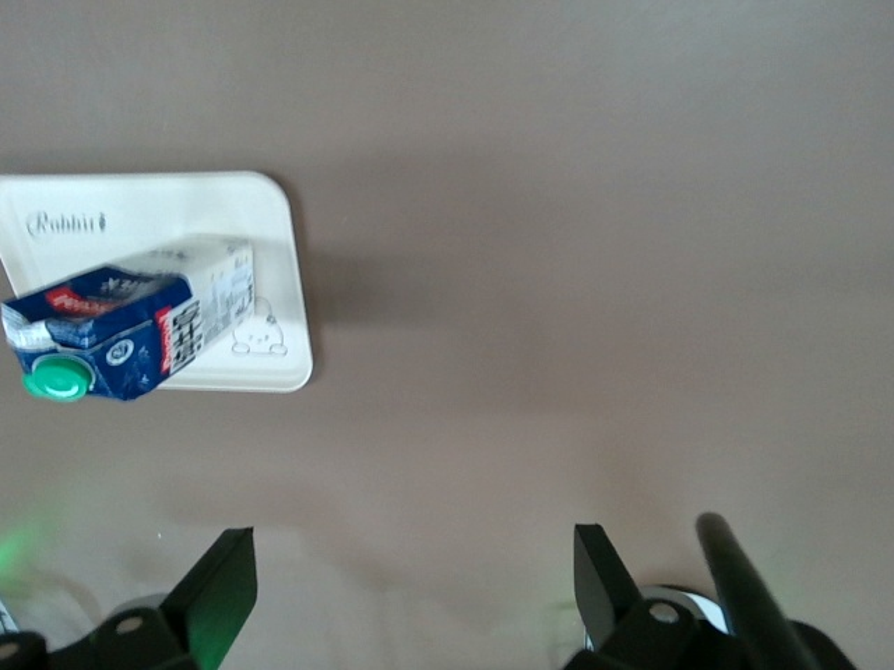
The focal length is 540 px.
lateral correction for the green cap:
left 22.3 centimeters
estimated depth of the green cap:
32.3 centimeters
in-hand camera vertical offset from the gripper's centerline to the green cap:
up 1.5 centimeters
